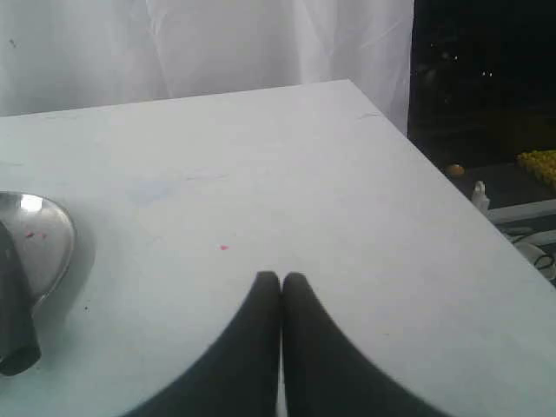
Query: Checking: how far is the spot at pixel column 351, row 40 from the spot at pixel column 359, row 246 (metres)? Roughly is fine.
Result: Roughly 0.50 metres.
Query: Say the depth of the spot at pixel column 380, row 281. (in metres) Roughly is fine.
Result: Roughly 0.36 metres.
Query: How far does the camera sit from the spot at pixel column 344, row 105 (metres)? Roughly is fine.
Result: Roughly 0.65 metres.
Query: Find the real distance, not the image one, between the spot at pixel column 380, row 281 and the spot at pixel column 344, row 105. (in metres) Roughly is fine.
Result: Roughly 0.36 metres.
